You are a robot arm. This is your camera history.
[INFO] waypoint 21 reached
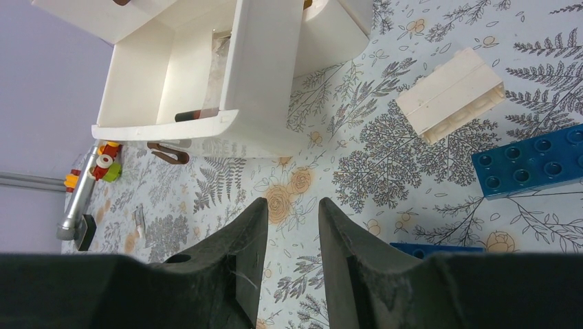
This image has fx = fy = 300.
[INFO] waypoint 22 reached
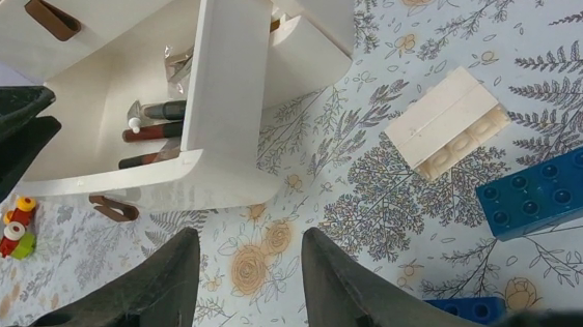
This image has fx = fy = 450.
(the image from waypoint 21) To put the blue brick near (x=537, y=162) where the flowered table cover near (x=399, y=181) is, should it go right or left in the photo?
Left.
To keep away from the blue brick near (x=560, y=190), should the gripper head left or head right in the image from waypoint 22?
Left.
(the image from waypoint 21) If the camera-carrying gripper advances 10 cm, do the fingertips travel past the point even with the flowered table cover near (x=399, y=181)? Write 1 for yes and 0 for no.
1
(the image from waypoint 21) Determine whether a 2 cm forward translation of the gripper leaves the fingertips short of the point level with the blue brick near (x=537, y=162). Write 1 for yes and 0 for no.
1
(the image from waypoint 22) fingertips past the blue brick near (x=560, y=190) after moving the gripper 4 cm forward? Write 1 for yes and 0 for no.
0
